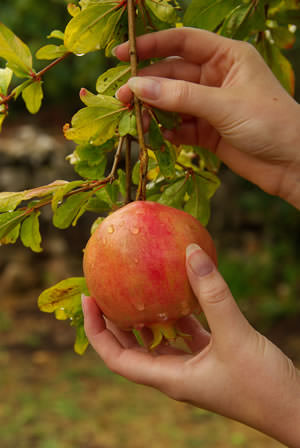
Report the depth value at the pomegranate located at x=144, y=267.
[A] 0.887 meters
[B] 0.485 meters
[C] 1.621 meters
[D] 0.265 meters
[B] 0.485 meters
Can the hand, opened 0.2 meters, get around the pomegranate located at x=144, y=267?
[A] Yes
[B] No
[A] Yes
